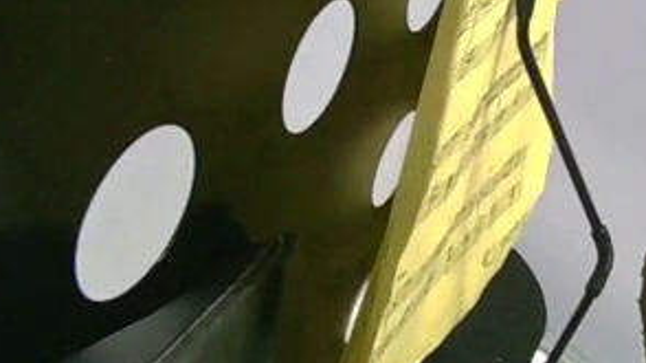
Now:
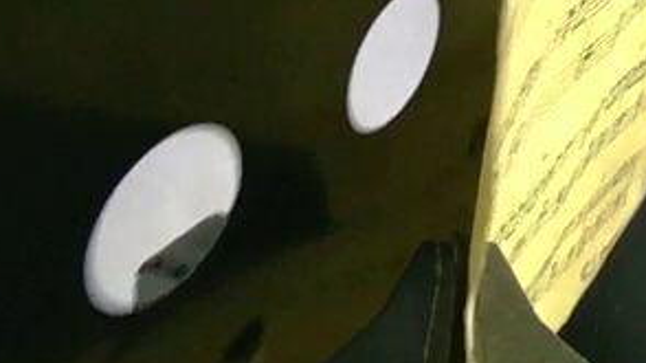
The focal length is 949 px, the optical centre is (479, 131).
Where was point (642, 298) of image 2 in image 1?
out of view
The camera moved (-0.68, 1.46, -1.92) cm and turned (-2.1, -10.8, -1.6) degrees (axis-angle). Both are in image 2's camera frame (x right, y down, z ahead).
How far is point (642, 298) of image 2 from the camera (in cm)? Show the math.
Match in image 1: out of view, so can't triangulate
Depth ≈ 31.2 cm
